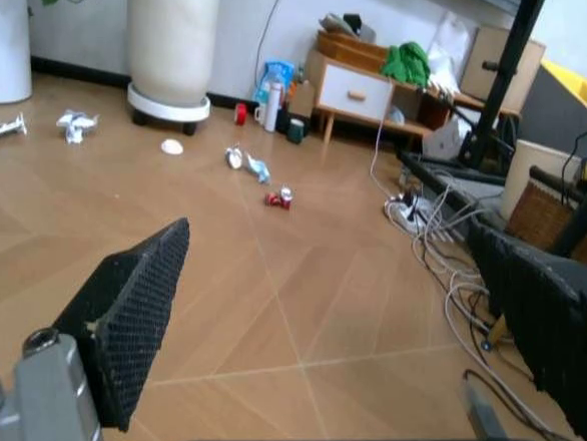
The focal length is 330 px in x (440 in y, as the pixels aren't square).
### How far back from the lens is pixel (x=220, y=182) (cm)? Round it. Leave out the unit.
131

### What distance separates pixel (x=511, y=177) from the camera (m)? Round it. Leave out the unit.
1.45

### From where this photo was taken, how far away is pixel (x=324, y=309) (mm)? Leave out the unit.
902

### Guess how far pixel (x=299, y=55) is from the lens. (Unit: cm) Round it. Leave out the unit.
214

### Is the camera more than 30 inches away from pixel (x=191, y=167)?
yes

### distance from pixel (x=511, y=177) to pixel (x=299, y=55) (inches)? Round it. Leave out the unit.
54

